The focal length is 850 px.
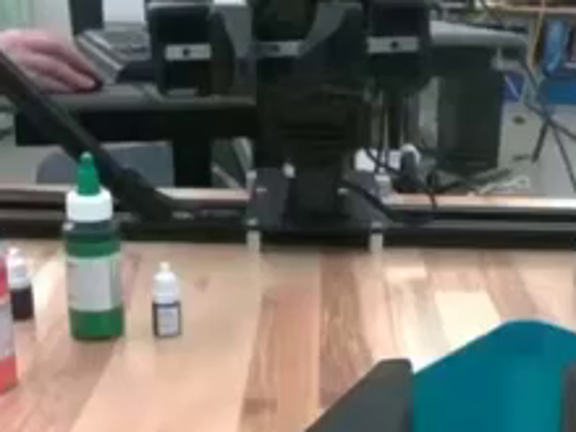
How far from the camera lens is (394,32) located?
57.3 centimetres

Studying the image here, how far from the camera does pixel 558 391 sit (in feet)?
1.418

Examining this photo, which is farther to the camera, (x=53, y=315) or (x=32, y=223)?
(x=32, y=223)

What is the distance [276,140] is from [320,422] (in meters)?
0.662

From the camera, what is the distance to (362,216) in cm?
76.1

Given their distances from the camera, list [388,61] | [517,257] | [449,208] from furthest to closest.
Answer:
[449,208]
[517,257]
[388,61]

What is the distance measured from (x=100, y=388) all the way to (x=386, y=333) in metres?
0.192

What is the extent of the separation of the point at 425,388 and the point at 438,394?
0.038 feet

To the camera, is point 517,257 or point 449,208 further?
point 449,208

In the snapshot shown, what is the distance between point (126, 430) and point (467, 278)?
0.326m

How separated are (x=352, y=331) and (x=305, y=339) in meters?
0.036

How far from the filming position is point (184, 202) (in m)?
0.812

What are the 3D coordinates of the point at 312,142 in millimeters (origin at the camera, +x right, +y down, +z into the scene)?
(24, -63, 744)

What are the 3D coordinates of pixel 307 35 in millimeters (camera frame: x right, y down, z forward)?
(15, -122, 584)

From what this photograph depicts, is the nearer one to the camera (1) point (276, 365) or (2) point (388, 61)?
(1) point (276, 365)

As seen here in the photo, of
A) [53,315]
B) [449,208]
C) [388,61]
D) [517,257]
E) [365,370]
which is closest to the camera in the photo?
[365,370]

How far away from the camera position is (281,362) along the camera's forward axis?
54.3 centimetres

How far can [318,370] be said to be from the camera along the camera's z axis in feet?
1.754

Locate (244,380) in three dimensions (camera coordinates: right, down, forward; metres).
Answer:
(-0.024, 0.100, 0.520)

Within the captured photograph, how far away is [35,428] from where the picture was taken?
0.471 m

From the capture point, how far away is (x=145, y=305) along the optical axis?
0.634 meters

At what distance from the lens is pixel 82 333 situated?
574 mm

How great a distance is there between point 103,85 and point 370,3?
649mm
